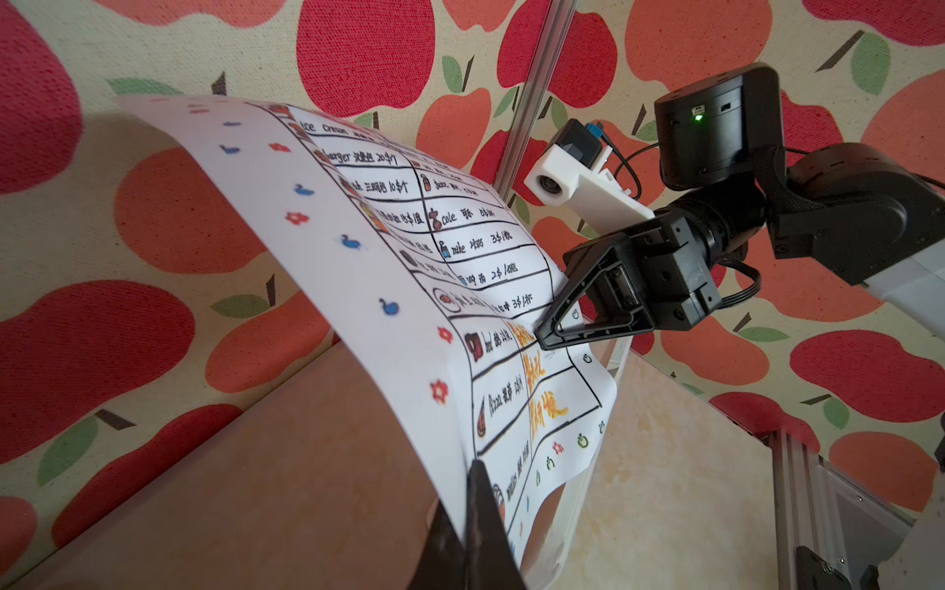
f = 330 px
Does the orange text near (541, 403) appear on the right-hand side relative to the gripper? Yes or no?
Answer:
Yes
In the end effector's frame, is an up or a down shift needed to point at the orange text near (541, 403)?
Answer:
In the end effector's frame, pointing straight at the orange text near (541, 403) requires the gripper to move down.
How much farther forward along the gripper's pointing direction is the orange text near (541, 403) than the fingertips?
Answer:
The orange text near (541, 403) lies ahead of the gripper tips, along the gripper axis, by 3.3 inches.
